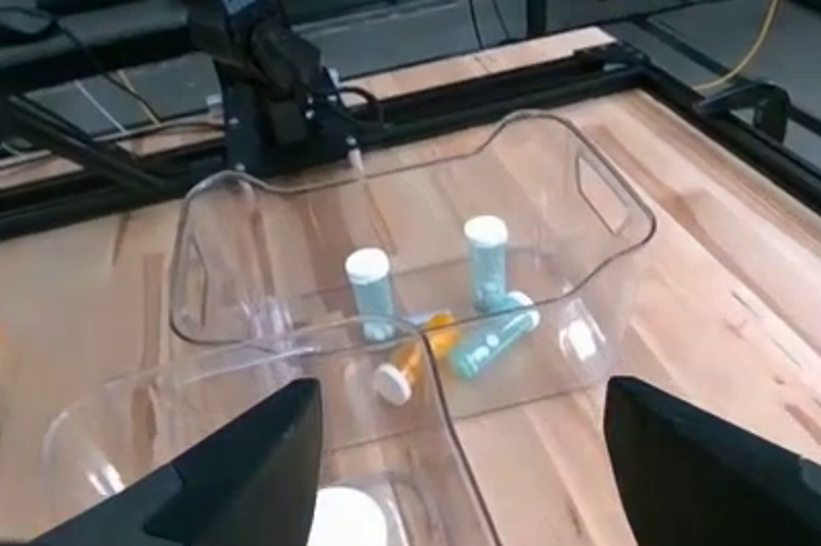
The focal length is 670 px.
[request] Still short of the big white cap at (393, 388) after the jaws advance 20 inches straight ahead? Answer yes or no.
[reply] no
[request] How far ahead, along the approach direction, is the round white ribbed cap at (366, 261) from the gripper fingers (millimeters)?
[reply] 302 millimeters
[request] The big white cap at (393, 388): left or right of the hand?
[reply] left
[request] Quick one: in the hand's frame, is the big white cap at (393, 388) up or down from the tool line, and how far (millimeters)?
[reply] down by 127 millimeters
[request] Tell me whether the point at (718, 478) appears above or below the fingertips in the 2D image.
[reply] below
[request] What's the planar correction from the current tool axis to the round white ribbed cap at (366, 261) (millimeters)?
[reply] left by 38 millimeters / down by 74 millimeters
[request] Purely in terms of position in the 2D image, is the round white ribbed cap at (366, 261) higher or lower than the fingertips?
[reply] higher
